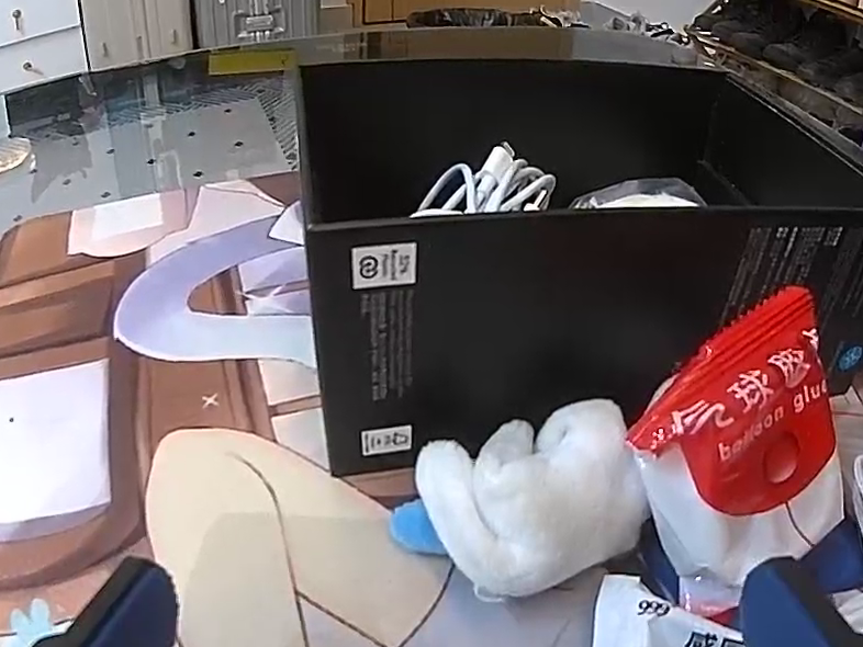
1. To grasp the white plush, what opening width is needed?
Around 4.7 centimeters
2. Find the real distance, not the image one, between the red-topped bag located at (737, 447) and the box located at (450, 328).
Around 6.7 centimeters
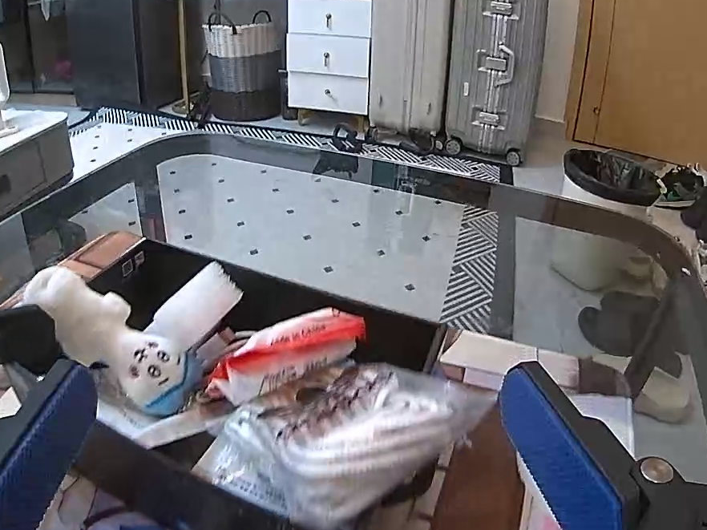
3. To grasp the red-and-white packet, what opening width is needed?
Around 2.3 centimeters
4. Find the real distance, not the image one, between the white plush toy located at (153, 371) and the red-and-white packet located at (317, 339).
Around 7.7 centimeters
